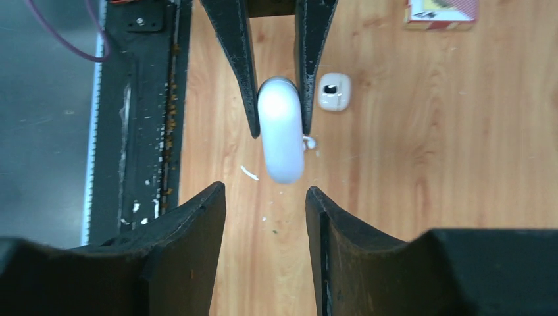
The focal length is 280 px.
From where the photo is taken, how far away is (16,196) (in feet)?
1.58

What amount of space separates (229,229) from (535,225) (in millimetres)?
425

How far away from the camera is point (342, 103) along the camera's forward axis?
0.40 m

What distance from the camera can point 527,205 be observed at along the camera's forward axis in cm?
38.0

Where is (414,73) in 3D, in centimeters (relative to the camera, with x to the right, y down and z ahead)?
(19.9, -12.0, 40.5)

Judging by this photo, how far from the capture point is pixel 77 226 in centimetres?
46.3

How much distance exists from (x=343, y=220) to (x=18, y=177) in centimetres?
60.9

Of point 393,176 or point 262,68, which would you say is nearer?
point 393,176

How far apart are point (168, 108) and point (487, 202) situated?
0.49 m

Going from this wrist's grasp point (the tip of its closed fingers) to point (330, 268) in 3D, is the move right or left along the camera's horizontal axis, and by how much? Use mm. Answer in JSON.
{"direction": "right", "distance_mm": 22}

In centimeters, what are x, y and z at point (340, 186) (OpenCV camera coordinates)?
(9.4, 4.4, 41.3)

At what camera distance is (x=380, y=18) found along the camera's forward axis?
1.359ft

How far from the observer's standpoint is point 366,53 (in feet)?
1.36

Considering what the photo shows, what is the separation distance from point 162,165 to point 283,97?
0.36m

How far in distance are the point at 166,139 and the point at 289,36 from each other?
0.25 metres

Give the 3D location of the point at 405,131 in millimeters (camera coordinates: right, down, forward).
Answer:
(186, -35, 404)

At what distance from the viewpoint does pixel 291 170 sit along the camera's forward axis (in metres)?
0.16

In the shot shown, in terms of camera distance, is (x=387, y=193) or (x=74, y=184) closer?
(x=387, y=193)

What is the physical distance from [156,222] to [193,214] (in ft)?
0.04

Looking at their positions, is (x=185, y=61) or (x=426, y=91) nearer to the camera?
(x=426, y=91)

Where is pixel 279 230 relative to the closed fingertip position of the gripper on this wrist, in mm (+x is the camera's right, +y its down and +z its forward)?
(11, 92, 273)

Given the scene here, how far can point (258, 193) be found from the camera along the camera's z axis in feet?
1.40

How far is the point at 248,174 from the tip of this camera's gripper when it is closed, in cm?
28.4

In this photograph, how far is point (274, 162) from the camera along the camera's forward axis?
6.37 inches

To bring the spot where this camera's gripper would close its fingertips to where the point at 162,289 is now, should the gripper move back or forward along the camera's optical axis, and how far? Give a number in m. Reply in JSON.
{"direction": "back", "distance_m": 0.082}
